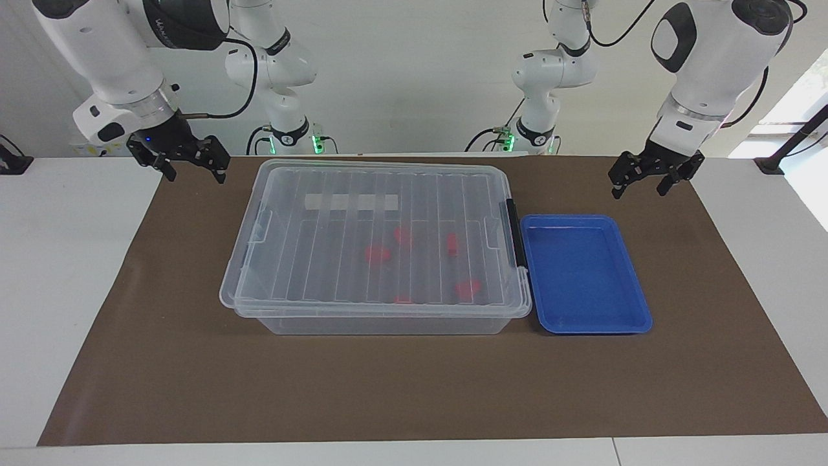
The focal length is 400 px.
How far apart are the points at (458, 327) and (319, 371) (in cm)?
32.5
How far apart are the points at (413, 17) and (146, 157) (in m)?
1.17
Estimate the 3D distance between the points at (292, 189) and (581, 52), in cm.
84.6
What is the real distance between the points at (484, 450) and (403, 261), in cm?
40.1
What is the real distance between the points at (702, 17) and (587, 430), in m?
0.74
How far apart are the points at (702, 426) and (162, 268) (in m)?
1.27
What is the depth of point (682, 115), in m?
0.59
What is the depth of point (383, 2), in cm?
146.7
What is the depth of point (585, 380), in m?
0.86
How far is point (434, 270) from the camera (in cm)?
81.0
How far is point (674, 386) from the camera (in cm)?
85.5
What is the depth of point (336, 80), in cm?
171.3
